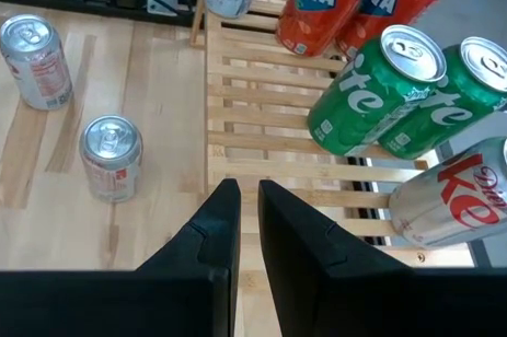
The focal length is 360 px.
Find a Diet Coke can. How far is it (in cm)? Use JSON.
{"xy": [498, 189], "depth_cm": 23.3}
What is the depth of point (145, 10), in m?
0.588
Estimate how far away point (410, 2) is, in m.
0.336
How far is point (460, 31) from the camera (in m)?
2.236
